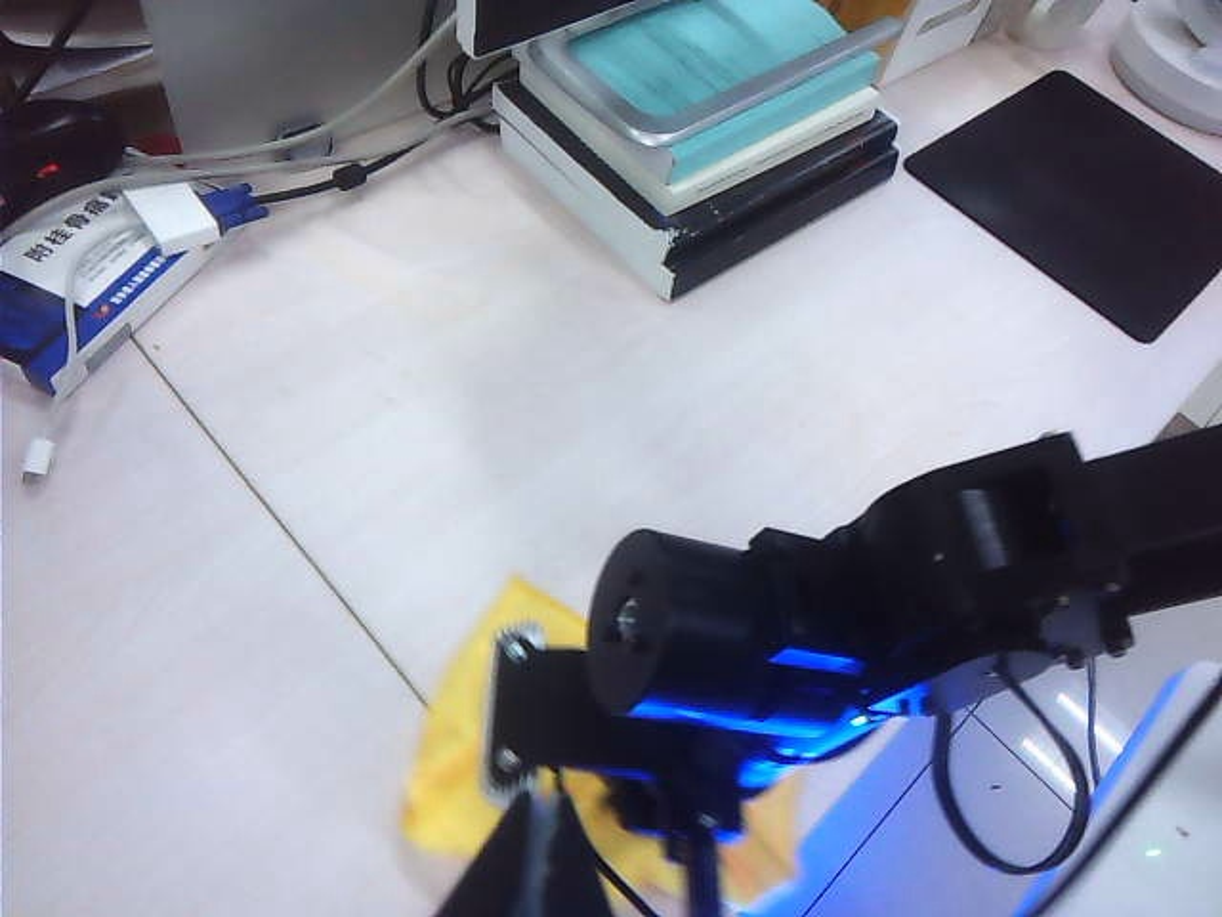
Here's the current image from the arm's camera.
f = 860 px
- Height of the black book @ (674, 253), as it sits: 5 cm.
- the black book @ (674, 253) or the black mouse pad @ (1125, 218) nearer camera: The black book.
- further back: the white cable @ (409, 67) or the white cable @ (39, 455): The white cable @ (409, 67).
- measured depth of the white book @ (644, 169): 63 cm.
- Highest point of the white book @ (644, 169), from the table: 8 cm.
